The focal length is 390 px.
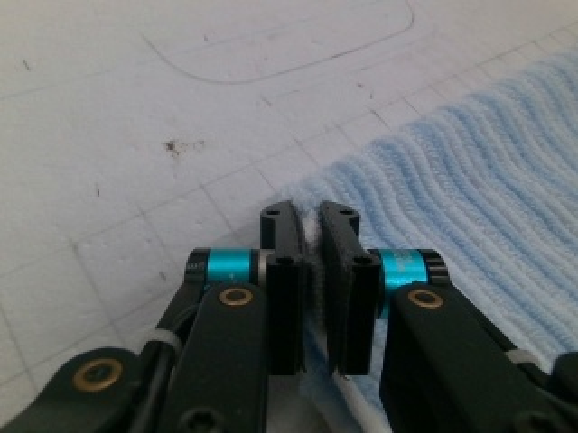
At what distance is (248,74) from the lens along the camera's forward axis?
15.2 cm

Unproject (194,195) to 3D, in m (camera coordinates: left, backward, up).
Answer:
(0.029, -0.118, 0.006)

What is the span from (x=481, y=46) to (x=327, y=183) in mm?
153

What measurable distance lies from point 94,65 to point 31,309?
8.8 cm

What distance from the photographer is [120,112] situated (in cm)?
12.6

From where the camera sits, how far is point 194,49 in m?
0.152

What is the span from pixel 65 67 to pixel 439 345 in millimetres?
141

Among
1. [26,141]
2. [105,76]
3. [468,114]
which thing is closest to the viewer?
[26,141]

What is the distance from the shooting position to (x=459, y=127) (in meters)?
0.156

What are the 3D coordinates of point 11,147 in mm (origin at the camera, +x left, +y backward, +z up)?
(81, -110, 20)

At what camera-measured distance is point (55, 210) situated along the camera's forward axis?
104mm

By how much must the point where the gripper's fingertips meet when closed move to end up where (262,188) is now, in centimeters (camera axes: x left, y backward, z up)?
(1.2, -1.2, 1.6)

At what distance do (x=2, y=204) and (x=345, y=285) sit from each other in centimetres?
9.2

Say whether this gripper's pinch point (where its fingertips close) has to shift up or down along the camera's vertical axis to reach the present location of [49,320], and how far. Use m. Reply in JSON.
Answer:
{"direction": "down", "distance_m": 0.017}

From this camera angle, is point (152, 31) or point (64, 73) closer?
point (64, 73)

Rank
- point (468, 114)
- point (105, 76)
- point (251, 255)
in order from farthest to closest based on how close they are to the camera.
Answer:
point (468, 114)
point (105, 76)
point (251, 255)

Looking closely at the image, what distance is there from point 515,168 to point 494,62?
7.6cm

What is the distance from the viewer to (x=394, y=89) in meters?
0.171

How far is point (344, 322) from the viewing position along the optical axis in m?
0.080

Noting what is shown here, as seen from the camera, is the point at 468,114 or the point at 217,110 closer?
the point at 217,110

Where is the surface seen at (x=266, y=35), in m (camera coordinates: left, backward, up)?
(0.010, -0.168, 0.078)

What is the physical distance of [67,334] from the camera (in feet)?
0.293

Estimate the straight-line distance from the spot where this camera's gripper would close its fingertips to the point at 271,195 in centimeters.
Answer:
1.8

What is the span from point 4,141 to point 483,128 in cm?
17.1

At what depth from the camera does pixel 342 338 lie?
81 mm

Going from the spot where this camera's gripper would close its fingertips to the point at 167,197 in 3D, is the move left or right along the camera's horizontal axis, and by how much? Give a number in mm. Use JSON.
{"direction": "left", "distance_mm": 40}

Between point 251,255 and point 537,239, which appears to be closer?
point 251,255
